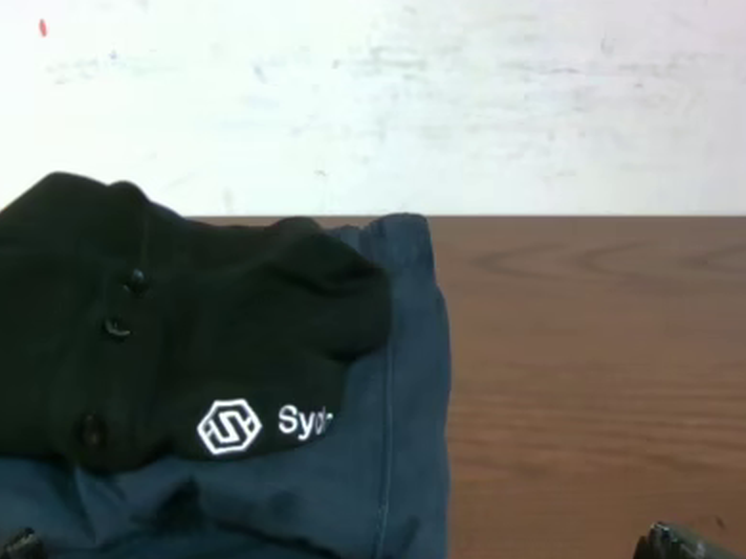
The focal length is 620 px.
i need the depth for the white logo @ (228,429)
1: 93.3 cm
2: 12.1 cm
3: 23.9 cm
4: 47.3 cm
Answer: 3
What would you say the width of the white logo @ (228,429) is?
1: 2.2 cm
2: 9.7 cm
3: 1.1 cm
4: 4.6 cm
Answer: 1
